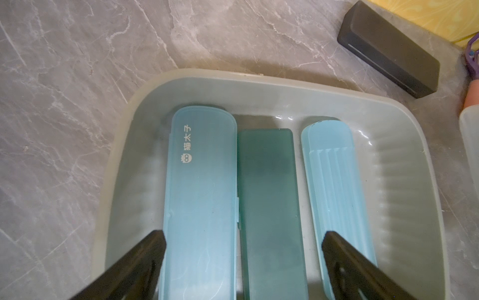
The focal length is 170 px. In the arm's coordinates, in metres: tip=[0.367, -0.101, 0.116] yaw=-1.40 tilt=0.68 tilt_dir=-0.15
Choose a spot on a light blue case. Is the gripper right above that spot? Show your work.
Light blue case: pixel (198, 269)
Where the gripper would land: (220, 210)
Offset right in the image ≈ -0.021 m
Offset up in the image ≈ -0.051 m
Image right, in the arm's axes = (cos(yaw), sin(yaw)) = (cos(-1.40), sin(-1.40)) = (0.170, -0.985)
Image up, in the arm's axes = (-sin(yaw), cos(yaw)) = (0.985, 0.170)
Move = offset right × image right + offset up × image up = -0.021 × (0.170, -0.985) + (-0.051) × (0.985, 0.170) = (-0.054, 0.012) m
New position = tip + move = (0.367, -0.101) + (-0.054, 0.012) = (0.313, -0.089) m
Distance to move = √((-0.054)² + 0.012²) = 0.055 m
Lined up (within 0.02 m)? 0.055 ≥ 0.02, so no
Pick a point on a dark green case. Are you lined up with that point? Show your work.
Dark green case: pixel (270, 222)
Where the gripper would land: (220, 210)
Offset right in the image ≈ 0.055 m
Offset up in the image ≈ -0.014 m
Image right, in the arm's axes = (cos(yaw), sin(yaw)) = (cos(-1.40), sin(-1.40)) = (0.170, -0.985)
Image up, in the arm's axes = (-sin(yaw), cos(yaw)) = (0.985, 0.170)
Move = offset right × image right + offset up × image up = 0.055 × (0.170, -0.985) + (-0.014) × (0.985, 0.170) = (-0.004, -0.057) m
New position = tip + move = (0.367, -0.101) + (-0.004, -0.057) = (0.363, -0.158) m
Distance to move = √((-0.004)² + (-0.057)²) = 0.057 m
Lined up (within 0.02 m)? 0.057 ≥ 0.02, so no
